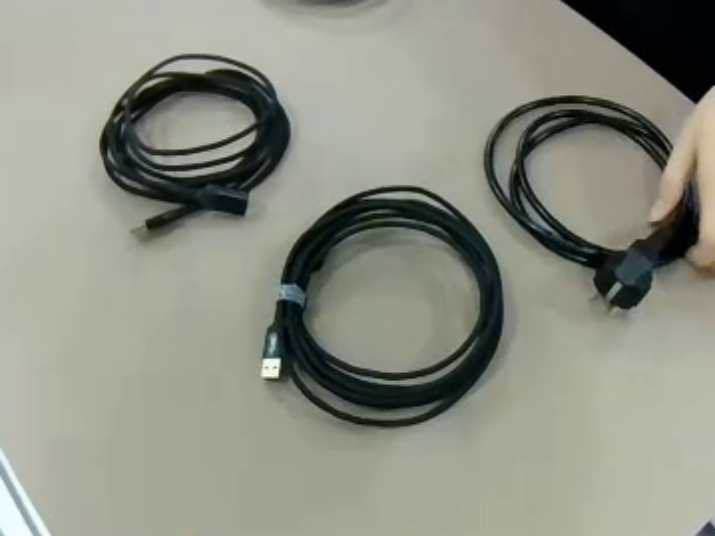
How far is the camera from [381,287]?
47.5 centimetres

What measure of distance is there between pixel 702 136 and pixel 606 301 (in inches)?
5.38

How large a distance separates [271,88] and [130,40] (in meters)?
0.163

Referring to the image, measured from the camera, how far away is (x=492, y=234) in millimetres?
498

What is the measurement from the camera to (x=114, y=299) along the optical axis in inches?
18.47

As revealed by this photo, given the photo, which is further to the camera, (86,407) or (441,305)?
(441,305)

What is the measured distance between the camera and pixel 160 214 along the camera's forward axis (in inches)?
19.91

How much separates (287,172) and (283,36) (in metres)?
0.155

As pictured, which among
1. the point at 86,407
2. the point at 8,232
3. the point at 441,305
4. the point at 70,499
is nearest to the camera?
the point at 70,499

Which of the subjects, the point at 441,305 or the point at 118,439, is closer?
the point at 118,439

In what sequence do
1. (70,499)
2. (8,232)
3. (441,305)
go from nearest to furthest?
(70,499)
(441,305)
(8,232)

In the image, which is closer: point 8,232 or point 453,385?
point 453,385

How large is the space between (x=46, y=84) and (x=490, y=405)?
0.457 m

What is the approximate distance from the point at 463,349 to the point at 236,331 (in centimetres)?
14.5

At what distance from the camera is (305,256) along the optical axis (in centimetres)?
46.4

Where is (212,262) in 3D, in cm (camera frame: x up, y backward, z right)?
(0.5, -48.4, -9.9)

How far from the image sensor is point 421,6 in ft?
2.068

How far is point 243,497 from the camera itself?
15.76 inches

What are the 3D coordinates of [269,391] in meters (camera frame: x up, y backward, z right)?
(-0.075, -0.436, -0.054)

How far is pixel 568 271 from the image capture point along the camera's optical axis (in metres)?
0.483

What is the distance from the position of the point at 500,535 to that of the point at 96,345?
0.282 m

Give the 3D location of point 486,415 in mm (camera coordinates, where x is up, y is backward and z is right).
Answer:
(-89, -428, 79)

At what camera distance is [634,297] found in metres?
0.441
